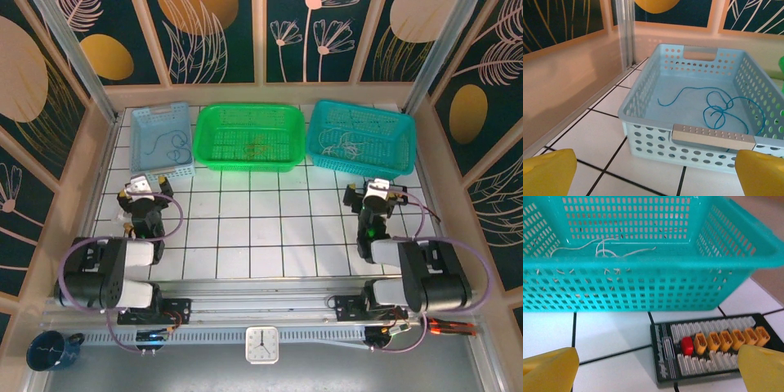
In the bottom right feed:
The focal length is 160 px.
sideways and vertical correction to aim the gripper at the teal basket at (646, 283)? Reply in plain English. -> Depth aside, aligning with the teal basket at (646, 283) needs a move of 0.010 meters to the left and 0.011 meters up.
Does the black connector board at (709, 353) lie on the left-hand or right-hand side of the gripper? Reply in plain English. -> From the hand's current position, the black connector board at (709, 353) is to the right.
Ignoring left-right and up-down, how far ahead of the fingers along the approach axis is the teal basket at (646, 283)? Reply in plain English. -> Ignoring sideways offset, the teal basket at (646, 283) is ahead of the fingertips along the gripper's pointing direction by 0.083 meters.
